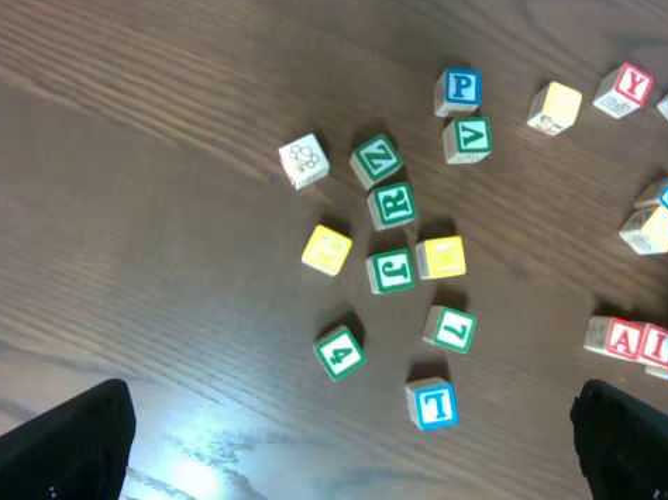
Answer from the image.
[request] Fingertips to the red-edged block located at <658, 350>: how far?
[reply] 15.0 inches.
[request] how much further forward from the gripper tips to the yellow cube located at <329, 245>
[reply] 9.6 inches.
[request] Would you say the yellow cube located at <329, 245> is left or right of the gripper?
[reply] Left.
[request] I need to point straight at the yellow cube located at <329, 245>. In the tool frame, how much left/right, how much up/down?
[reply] 0.6 inches left, 3.2 inches down.
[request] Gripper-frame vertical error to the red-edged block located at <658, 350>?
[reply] 6.6 inches down.
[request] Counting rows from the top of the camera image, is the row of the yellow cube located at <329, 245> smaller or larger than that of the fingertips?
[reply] Smaller.
